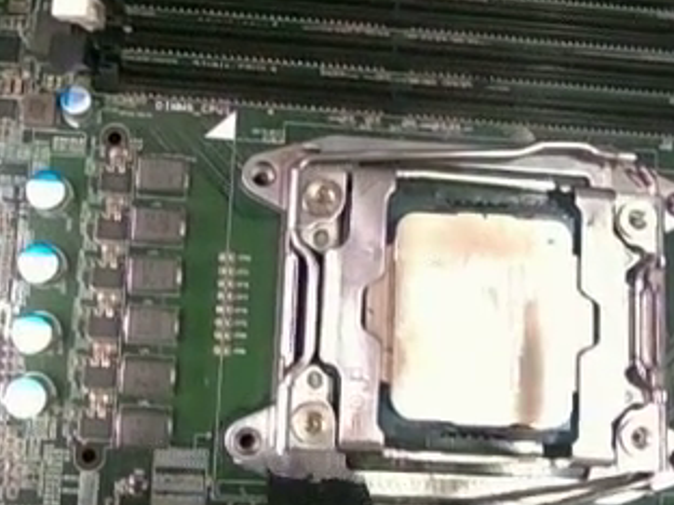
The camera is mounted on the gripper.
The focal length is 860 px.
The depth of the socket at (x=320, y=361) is 7.1 in.
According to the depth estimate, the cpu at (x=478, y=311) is 7.2 in from the camera.
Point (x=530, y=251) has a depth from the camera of 7.4 in.
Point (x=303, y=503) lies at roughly 6.4 in from the camera.
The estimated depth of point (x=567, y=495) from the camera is 7.5 in.
